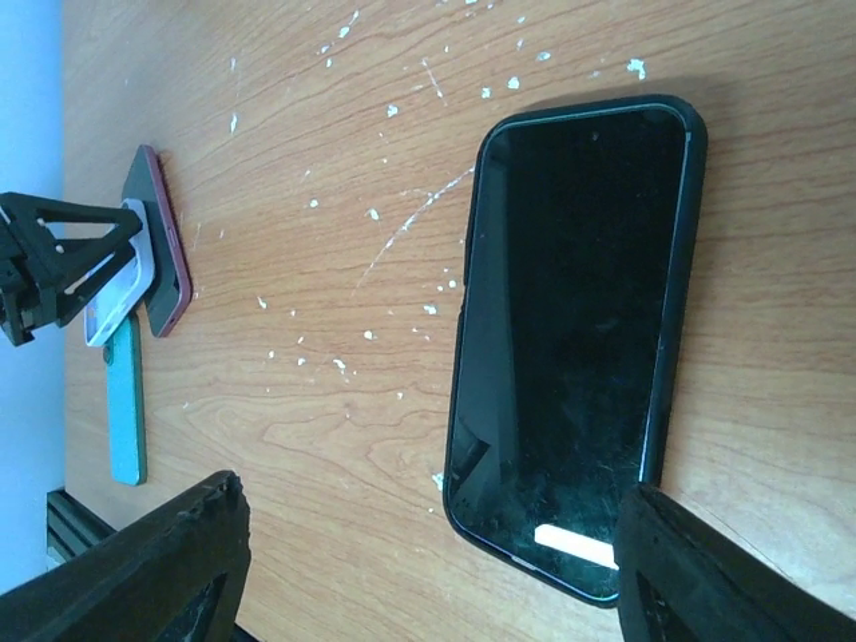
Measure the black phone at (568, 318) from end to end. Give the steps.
Actual size ≈ 15.0 cm
Opposite edges: (532, 574), (599, 102)
Apparent size = √((599 - 532)² + (574 - 102)²) = 477 px
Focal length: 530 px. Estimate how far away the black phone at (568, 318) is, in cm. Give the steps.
Distance = focal length × actual size / apparent size = 530 × 15.0 / 477 = 16.7 cm
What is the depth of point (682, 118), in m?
0.138
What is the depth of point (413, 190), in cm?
22.4
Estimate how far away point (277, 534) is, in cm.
30.0
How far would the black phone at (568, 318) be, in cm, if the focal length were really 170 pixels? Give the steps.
Distance = focal length × actual size / apparent size = 170 × 15.0 / 477 = 5.3 cm
